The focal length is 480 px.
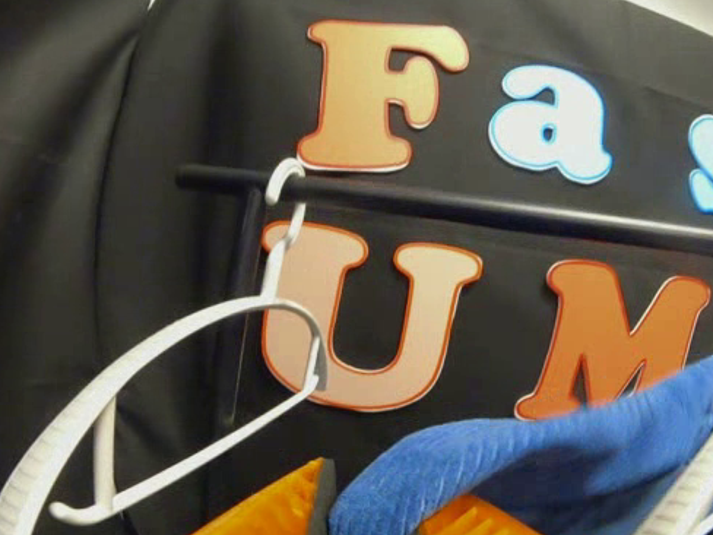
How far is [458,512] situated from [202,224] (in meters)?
0.66

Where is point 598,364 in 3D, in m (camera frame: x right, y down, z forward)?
(0.384, 0.184, 0.663)

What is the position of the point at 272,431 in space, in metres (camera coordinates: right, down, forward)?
(-0.128, 0.284, 0.662)

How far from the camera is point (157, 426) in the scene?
2.254ft

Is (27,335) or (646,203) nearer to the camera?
(27,335)

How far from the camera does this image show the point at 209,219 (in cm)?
69.4

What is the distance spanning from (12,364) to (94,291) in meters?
0.21

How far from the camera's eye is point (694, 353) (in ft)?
2.23

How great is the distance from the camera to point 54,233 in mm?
561

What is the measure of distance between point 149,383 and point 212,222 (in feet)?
1.03

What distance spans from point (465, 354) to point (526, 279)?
155 millimetres

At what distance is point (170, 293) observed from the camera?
687 millimetres

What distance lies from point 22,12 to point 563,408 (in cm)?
100.0

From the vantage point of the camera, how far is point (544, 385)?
65.9 centimetres

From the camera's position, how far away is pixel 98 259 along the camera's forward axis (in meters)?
0.66

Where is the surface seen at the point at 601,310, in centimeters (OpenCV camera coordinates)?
(38.4, 8.3, 66.4)

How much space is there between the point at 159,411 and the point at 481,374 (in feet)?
1.69

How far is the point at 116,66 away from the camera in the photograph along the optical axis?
2.076ft

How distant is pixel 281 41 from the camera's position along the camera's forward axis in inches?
26.53

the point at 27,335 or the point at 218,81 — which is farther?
the point at 218,81
